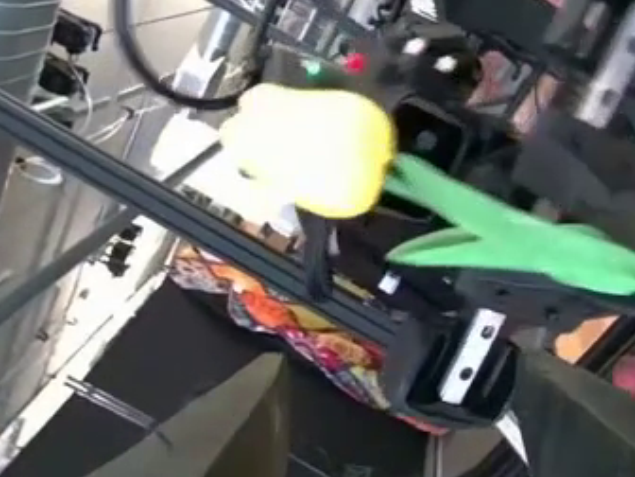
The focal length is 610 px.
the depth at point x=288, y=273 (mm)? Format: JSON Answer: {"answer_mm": 703}
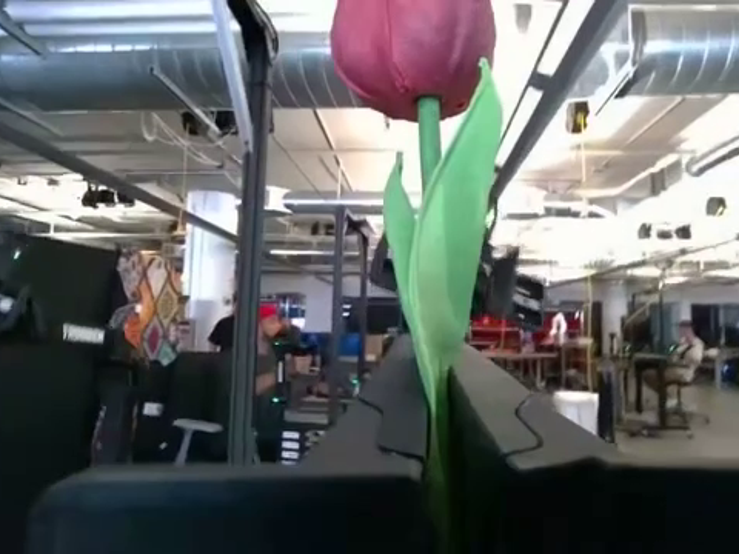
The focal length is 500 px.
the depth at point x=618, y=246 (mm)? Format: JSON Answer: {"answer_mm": 4939}
